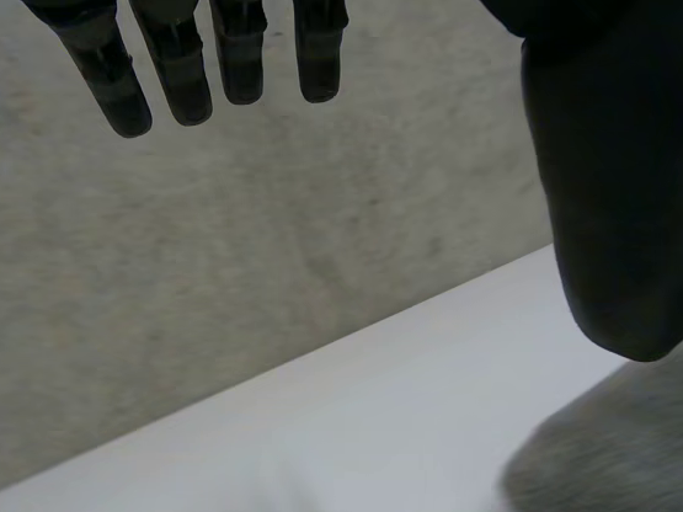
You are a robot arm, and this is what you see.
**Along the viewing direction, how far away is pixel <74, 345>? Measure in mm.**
Approximately 570 millimetres.

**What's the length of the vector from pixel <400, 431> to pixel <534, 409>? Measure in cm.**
Approximately 11.2 centimetres.

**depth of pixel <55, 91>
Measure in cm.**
Approximately 55.8 centimetres.

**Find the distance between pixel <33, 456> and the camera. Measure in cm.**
Approximately 55.7 centimetres.

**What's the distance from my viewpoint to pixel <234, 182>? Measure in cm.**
Approximately 63.5 centimetres.

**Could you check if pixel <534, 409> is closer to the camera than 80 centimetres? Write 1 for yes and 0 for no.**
1

